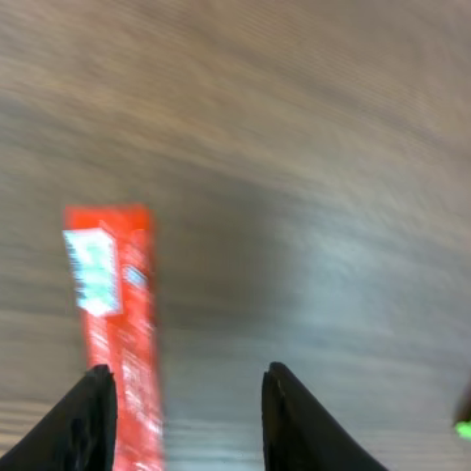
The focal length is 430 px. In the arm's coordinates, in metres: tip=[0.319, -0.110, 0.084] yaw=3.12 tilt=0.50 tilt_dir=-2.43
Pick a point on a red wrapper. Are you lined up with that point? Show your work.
Red wrapper: at (107, 234)
Where the gripper would land: (105, 286)
Offset right in the picture ≈ 0.002 m
Offset up in the picture ≈ 0.023 m
Picture right, in the arm's axes = (cos(yaw), sin(yaw)) = (cos(3.12), sin(3.12)) = (-1.000, 0.022)
Picture up, in the arm's axes = (-sin(yaw), cos(yaw)) = (-0.022, -1.000)
Move = offset right × picture right + offset up × picture up = 0.002 × (-1.000, 0.022) + 0.023 × (-0.022, -1.000) = (-0.003, -0.023) m
Target = tip + move = (0.319, -0.110) + (-0.003, -0.023) = (0.316, -0.133) m
Distance to move = √((-0.003)² + (-0.023)²) = 0.023 m
Lined up (within 0.02 m)? 0.023 ≥ 0.02, so no
